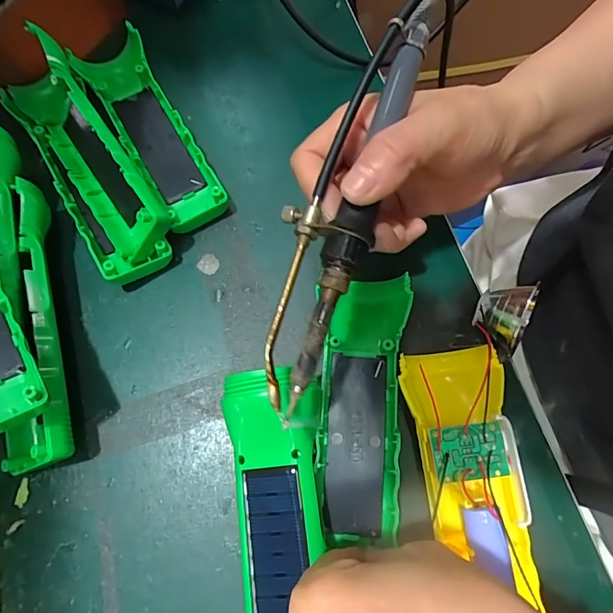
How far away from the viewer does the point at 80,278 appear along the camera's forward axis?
26.9 cm

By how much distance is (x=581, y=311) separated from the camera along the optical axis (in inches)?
10.65

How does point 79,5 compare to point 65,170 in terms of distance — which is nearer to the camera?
point 65,170

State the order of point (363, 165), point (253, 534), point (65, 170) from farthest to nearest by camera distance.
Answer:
point (65, 170), point (253, 534), point (363, 165)

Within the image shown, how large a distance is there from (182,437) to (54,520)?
0.079 metres

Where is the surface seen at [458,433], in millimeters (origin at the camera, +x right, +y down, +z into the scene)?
(76, 64, 206)

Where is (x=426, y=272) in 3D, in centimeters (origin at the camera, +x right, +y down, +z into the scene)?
(7.7, -2.2, 26.3)

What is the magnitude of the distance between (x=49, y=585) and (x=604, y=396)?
0.332m

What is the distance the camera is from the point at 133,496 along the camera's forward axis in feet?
0.743

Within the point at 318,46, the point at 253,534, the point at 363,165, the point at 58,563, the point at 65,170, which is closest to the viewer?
the point at 363,165

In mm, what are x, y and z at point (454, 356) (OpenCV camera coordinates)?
(85, 29, 237)

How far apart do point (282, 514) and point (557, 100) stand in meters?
0.246

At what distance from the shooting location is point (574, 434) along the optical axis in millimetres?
263

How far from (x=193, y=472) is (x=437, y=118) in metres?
0.214

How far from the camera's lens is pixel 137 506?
0.225 meters

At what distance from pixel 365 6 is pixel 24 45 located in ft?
1.238

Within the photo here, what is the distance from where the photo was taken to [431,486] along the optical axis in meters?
0.203

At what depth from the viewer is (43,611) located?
211 millimetres

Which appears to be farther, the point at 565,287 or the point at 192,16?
the point at 192,16

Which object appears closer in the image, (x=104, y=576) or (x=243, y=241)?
(x=104, y=576)

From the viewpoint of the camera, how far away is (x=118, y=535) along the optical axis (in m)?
0.221

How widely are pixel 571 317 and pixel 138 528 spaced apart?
0.963 feet

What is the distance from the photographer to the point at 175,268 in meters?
0.269
